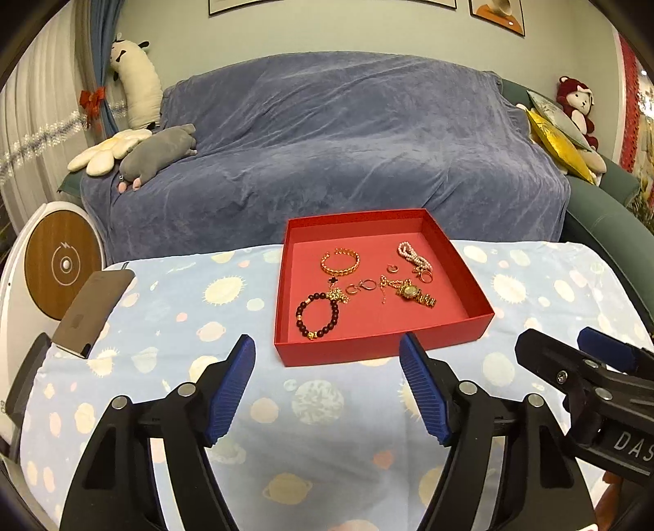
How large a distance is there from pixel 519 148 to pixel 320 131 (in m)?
0.966

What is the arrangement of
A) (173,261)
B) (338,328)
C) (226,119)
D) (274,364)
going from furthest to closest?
(226,119) → (173,261) → (338,328) → (274,364)

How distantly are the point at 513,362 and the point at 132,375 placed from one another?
1.621 feet

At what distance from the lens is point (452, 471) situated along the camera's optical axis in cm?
4.1

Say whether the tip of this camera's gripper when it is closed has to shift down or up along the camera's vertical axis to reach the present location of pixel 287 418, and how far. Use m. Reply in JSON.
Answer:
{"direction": "down", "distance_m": 0.109}

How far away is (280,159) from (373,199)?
1.192 ft

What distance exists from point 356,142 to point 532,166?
807 mm

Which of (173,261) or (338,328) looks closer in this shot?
(338,328)

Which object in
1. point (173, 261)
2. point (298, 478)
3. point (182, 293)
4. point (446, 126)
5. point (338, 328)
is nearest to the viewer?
point (298, 478)

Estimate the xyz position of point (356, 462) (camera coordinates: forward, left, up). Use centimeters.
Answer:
(18.4, -2.5, -17.2)

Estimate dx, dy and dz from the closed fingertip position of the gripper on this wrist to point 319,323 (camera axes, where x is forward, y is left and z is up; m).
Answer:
(0.179, 0.011, -0.026)

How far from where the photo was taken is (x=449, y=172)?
2.484ft

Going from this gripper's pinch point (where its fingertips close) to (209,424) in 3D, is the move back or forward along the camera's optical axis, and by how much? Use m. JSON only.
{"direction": "back", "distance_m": 0.071}

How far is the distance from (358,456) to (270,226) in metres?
0.761

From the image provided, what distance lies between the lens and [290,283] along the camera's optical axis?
0.363 metres

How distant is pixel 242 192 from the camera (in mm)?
785

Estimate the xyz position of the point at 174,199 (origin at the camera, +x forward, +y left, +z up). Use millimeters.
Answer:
(782, 567, 277)

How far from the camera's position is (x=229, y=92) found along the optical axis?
1.039 meters

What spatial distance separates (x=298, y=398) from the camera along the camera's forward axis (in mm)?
238

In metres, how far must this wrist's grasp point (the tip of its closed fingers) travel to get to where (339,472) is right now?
0.152

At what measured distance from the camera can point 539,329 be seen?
0.262 meters

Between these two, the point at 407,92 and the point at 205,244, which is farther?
the point at 407,92

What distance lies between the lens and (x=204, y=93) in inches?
40.67

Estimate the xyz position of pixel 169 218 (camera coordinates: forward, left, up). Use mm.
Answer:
(812, 607, 213)

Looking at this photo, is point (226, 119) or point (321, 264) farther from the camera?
point (226, 119)

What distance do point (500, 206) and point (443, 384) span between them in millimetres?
968

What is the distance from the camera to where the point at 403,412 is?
21.8 cm
